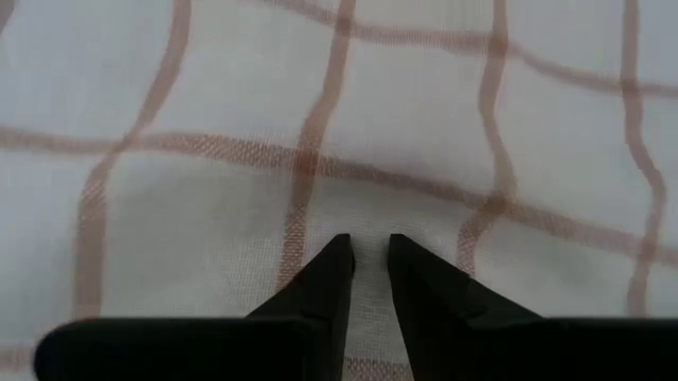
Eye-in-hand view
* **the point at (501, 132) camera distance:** 11.0 cm.
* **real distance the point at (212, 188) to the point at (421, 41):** 8.1 cm.
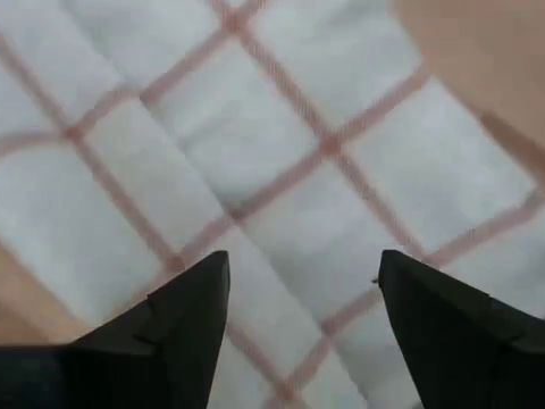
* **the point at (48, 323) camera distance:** 17.3 cm.
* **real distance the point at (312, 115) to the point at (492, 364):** 12.1 cm.
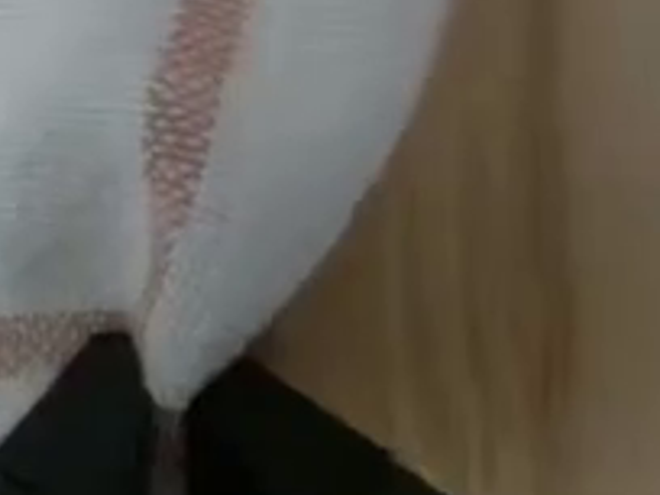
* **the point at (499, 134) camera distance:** 9.9 cm.
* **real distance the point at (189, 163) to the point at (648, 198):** 4.0 cm.
